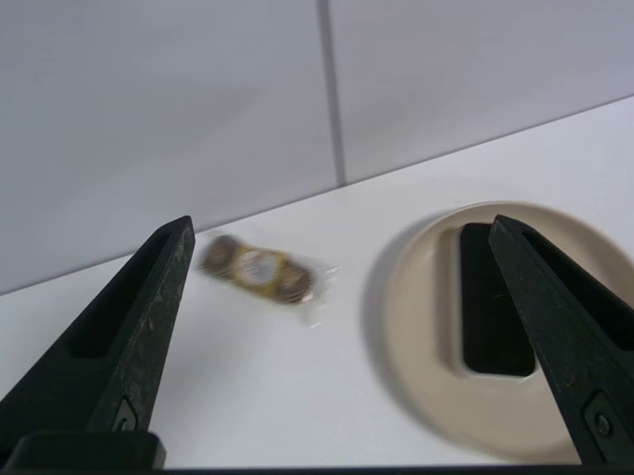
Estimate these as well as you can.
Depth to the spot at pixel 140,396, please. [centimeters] The spot at pixel 140,396 sits about 8.0 cm away.
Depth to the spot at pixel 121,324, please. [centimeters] The spot at pixel 121,324 sits about 7.9 cm away.
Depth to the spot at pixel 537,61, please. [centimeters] The spot at pixel 537,61 sits about 36.4 cm away.
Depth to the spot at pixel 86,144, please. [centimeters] The spot at pixel 86,144 sits about 30.0 cm away.
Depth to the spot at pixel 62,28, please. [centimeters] The spot at pixel 62,28 sits about 22.6 cm away.
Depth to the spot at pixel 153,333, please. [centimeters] The spot at pixel 153,333 sits about 8.8 cm away.
